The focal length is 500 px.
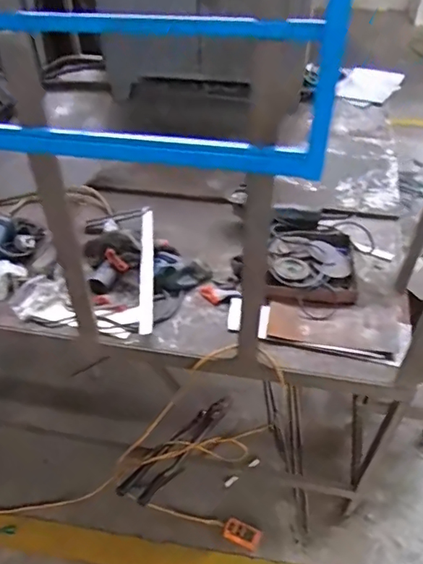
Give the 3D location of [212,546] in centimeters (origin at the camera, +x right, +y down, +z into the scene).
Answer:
(0.4, 84.6, 148.9)

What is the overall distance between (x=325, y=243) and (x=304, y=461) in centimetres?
78.7

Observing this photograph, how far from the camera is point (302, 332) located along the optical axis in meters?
1.202

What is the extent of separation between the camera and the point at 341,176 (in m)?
1.838

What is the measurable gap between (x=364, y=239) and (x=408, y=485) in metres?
0.930

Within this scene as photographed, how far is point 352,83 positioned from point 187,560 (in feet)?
7.579

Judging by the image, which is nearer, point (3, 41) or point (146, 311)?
point (3, 41)

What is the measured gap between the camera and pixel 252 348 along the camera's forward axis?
44.04 inches

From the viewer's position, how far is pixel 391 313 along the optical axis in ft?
4.225

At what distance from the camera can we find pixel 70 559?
1416 mm

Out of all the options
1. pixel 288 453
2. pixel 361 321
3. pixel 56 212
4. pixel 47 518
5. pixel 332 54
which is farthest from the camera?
pixel 288 453

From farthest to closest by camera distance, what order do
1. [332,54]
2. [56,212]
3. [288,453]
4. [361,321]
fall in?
[288,453]
[361,321]
[56,212]
[332,54]

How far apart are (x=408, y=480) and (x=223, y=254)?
1076 millimetres

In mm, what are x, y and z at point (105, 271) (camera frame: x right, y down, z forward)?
(-292, -25, 1370)

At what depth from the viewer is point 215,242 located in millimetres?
1585

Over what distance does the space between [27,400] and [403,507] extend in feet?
4.550

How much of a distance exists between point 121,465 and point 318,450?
0.691m

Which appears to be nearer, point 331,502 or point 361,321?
point 361,321

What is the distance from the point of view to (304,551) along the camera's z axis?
1521 millimetres

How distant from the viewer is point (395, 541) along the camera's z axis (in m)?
1.508

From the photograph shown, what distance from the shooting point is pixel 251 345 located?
43.80 inches

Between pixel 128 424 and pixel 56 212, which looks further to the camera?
pixel 128 424

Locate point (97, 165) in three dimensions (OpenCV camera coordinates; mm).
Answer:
(-436, -436, 1966)
